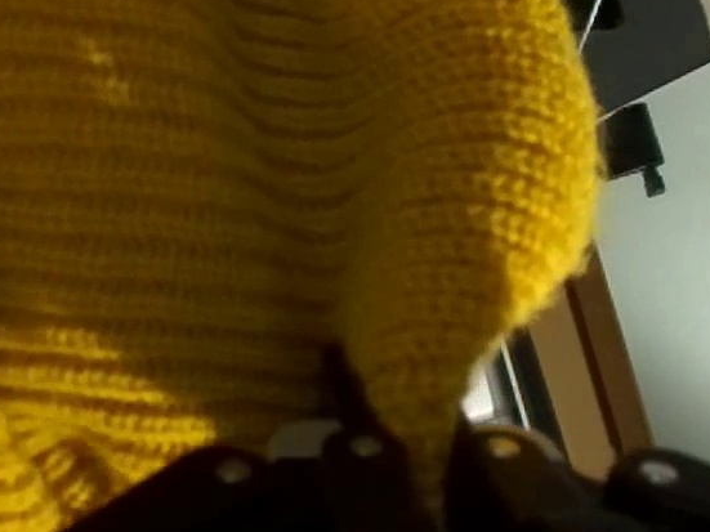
(1) Please estimate how far the point at (594,363) lies from the mustard-yellow ribbed knit hat at pixel (187,133).
[A] 5.665 m [B] 2.107 m [C] 9.288 m [D] 3.455 m
Solution: [B]
(2) Does the camera see the point at (594,363) at a greater distance than the mustard-yellow ribbed knit hat at pixel (187,133)?
[A] Yes [B] No
Solution: [A]
(3) Of the two, the point at (526,253) and the point at (668,281), which is closest to the camera?
[A] the point at (526,253) [B] the point at (668,281)
Solution: [A]
